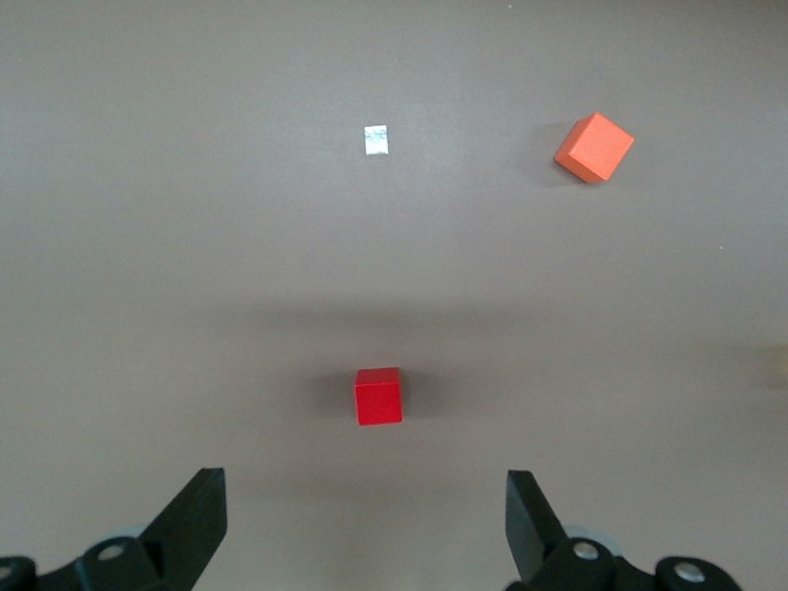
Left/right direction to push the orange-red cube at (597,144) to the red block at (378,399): left.
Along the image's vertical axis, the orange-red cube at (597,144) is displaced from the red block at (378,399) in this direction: up.
